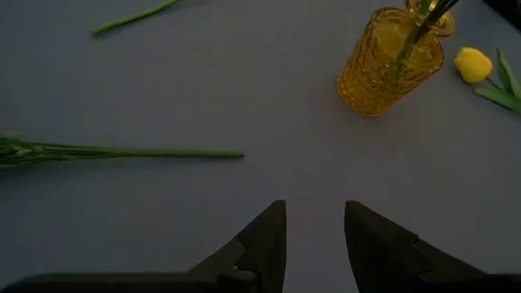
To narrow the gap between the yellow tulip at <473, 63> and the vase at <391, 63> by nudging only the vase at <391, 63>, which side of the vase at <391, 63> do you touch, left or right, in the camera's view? left
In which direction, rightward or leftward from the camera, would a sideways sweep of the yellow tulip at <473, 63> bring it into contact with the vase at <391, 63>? leftward
